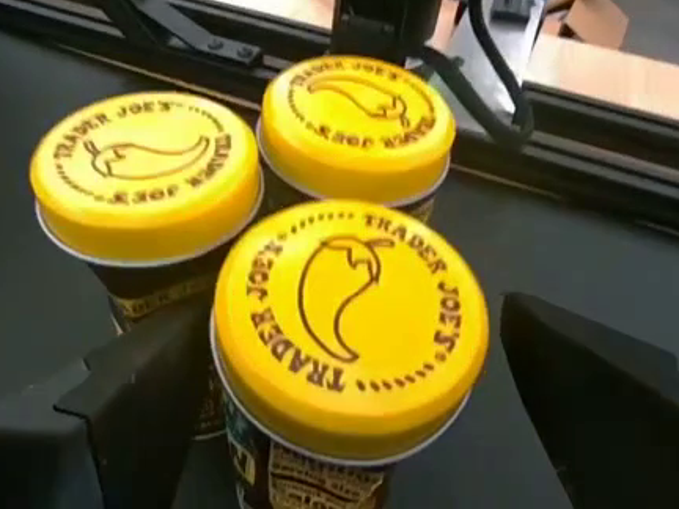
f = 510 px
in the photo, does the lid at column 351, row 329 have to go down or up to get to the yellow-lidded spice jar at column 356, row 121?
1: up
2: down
1
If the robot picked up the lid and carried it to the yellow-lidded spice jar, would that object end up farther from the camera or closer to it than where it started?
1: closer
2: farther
2
